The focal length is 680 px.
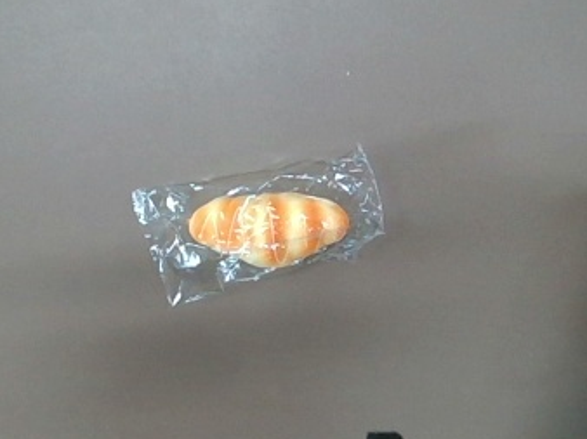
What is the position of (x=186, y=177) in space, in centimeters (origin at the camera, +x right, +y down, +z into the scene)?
(-9.1, -3.5, 56.2)

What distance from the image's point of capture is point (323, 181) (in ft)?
1.872

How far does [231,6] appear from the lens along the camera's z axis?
1.786 feet

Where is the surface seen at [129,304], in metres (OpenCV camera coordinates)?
(-0.143, 0.074, 0.574)

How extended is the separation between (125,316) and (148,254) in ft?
0.195

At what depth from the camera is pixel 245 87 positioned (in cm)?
55.7

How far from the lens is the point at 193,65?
54.9 centimetres

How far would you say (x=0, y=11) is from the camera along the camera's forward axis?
52.1cm

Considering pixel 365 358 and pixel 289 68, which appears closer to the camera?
pixel 289 68

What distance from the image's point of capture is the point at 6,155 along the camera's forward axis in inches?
21.31

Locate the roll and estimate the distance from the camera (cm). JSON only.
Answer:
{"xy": [261, 226], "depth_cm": 54.0}

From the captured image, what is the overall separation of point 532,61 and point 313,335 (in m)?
0.297

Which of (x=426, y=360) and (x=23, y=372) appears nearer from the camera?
(x=23, y=372)

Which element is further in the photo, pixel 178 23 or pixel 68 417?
pixel 68 417

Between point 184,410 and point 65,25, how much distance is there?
1.141 feet

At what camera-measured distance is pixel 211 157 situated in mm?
562

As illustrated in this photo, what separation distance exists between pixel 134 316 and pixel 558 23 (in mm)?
434

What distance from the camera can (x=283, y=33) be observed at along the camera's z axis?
0.554m
